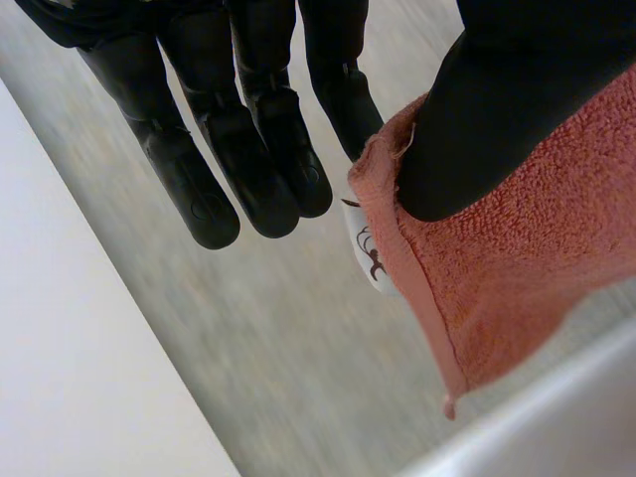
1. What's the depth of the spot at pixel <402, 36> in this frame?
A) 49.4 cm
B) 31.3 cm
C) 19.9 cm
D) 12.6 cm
A
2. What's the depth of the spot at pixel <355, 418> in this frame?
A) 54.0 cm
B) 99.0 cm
A
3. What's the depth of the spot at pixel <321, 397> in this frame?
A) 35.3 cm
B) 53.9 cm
B
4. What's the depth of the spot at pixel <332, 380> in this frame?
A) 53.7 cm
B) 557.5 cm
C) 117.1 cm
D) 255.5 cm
A
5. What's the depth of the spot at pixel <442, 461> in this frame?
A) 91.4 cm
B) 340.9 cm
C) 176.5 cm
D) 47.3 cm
D
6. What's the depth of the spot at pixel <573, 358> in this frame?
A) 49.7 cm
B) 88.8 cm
A
